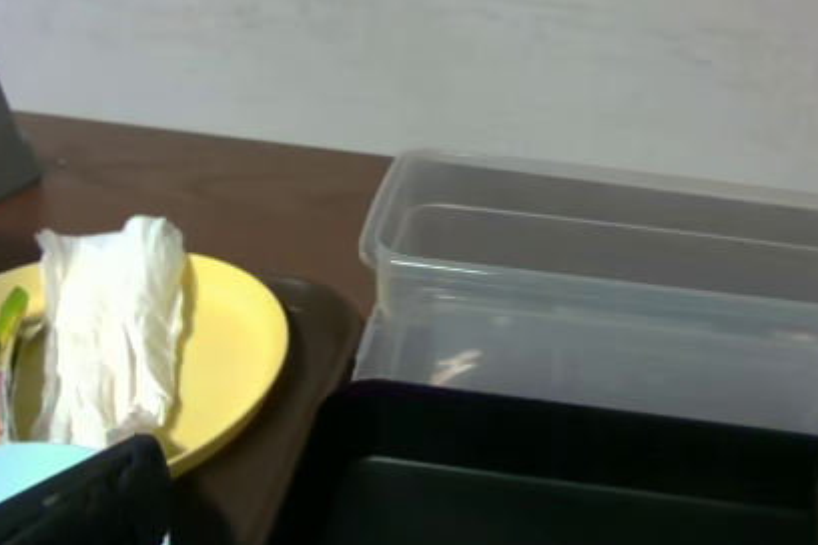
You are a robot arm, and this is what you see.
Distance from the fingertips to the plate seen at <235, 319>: 0.30 m.
